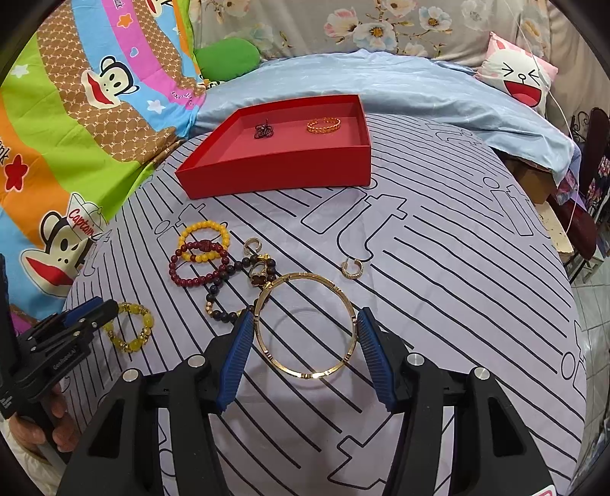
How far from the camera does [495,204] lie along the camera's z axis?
205 mm

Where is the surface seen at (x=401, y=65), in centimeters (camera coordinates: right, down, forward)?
(39.5, -79.3, 67.5)

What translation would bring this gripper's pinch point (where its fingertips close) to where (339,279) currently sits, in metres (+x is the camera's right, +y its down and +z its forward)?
(0.026, -0.018, 0.058)

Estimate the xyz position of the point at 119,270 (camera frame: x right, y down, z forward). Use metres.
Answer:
(-0.246, 0.018, 0.239)

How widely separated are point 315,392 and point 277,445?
4.6cm

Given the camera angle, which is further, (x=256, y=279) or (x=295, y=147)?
(x=295, y=147)

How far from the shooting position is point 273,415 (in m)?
0.130

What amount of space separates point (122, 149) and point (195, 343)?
0.533 m

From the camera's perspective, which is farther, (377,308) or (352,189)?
(352,189)

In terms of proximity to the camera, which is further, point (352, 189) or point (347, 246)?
point (352, 189)

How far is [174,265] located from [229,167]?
125 mm

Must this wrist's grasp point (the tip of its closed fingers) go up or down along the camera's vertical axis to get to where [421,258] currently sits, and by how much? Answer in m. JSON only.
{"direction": "up", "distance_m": 0.035}

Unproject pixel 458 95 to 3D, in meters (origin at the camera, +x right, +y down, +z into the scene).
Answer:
(0.389, -0.412, 0.404)

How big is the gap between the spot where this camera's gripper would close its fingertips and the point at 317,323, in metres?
0.041

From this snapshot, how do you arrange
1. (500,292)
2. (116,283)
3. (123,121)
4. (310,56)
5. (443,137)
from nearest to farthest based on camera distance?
(500,292), (116,283), (443,137), (123,121), (310,56)

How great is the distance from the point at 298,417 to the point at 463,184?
0.295 m

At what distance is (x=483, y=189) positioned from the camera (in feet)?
0.729

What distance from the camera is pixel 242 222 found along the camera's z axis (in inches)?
9.72

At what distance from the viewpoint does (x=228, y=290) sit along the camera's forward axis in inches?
7.80

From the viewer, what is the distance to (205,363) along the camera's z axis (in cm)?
7.3

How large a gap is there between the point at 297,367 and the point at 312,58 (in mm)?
1266

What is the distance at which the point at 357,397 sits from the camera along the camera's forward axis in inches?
5.14

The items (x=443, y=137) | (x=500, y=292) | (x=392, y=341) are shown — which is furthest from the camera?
(x=443, y=137)

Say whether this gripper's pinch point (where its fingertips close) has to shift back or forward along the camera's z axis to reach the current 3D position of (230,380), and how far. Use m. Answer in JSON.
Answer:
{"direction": "back", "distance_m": 0.053}

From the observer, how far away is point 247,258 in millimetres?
211

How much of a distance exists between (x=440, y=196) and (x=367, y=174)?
0.285 feet

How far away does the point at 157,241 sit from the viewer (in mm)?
257
